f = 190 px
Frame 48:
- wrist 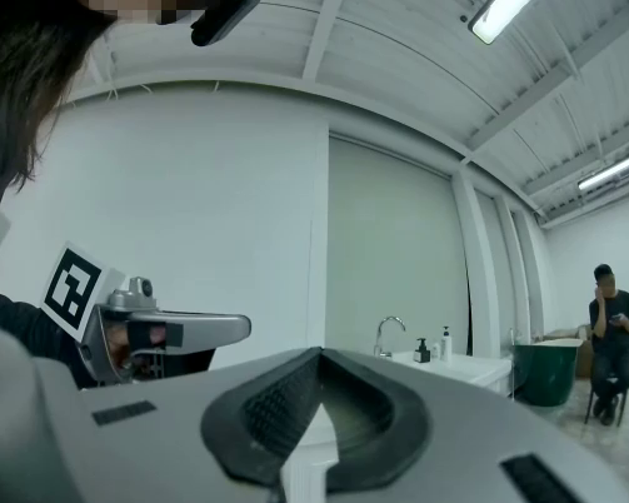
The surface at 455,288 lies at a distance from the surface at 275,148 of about 1.9 m.
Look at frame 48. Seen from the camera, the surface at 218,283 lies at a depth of 0.9 m.
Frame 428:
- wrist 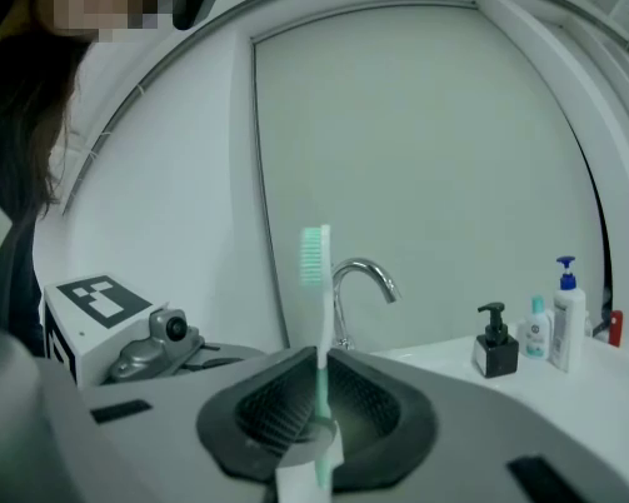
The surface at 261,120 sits 0.7 m from the camera.
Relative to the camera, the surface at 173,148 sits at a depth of 0.6 m.
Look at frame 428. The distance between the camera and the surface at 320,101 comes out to 0.7 m.
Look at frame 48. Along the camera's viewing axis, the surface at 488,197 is 2.0 m out.
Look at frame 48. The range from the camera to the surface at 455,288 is 1.5 m.
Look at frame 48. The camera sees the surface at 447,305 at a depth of 1.4 m.
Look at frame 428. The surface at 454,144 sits 0.5 m from the camera.
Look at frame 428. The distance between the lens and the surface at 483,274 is 0.5 m.
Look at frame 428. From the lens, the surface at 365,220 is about 0.6 m away.
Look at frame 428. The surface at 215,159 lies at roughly 0.6 m from the camera.
